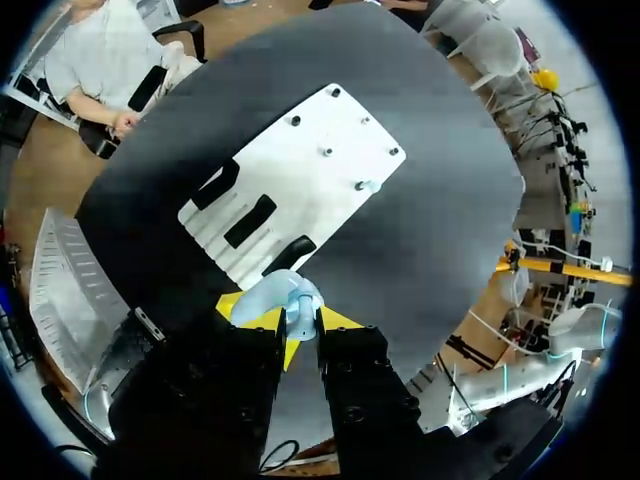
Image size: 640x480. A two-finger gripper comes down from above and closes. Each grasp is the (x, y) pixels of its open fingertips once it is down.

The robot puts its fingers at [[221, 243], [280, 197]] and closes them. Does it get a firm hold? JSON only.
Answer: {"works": true}

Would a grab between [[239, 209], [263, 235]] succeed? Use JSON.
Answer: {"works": true}

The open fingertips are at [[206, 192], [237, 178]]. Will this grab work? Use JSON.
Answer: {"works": false, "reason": "too_narrow"}

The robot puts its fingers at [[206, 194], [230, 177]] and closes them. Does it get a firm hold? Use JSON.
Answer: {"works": false, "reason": "too_narrow"}

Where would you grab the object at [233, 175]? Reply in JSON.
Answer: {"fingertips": [[209, 174], [230, 200]]}

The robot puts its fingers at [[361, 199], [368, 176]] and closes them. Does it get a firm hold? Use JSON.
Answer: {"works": true}

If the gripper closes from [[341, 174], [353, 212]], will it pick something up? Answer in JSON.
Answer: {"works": false, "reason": "misses"}

